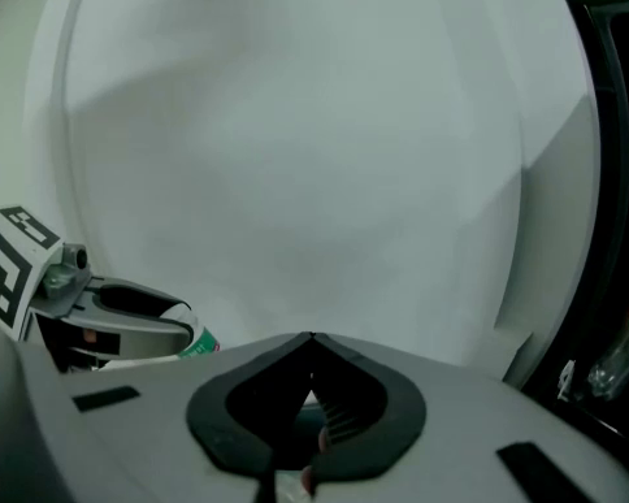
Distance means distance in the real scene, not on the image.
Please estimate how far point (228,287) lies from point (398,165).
422 mm
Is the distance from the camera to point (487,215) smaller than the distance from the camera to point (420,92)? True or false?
false
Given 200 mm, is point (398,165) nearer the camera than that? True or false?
false
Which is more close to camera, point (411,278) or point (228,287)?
point (228,287)
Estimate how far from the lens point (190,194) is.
281 mm
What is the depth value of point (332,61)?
275 mm
